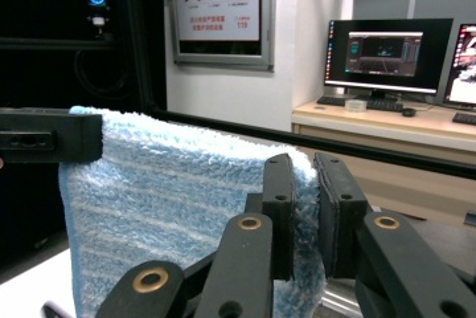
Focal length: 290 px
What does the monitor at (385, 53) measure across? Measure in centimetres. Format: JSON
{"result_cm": 36.6}
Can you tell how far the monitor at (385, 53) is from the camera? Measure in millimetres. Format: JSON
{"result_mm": 1506}
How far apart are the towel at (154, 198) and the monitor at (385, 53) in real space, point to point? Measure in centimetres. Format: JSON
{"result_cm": 160.6}
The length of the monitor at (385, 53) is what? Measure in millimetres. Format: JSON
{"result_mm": 600}
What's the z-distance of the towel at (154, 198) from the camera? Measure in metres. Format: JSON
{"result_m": 0.145}
